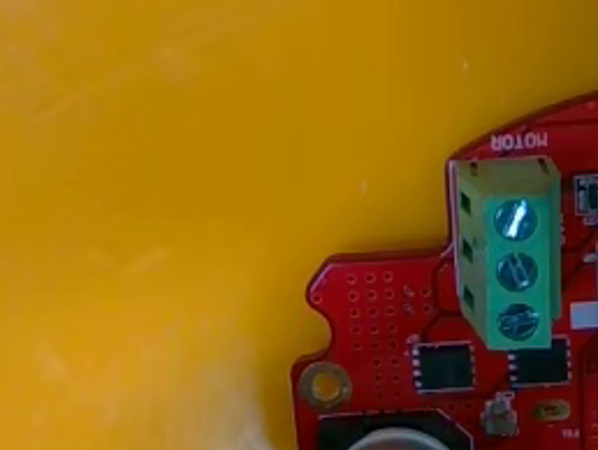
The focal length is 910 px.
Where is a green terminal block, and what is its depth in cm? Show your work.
Pixel: (508, 228)
Edges: (507, 158), (507, 349)
Size in pixels = 349 − 158 = 191 px
Physical size ≈ 2.1 cm
Distance = focal length × physical size / size in pixels = 910 × 2.1 / 191 = 10.0 cm
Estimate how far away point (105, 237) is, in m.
0.105
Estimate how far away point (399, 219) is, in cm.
10.5
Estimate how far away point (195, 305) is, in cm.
10.8
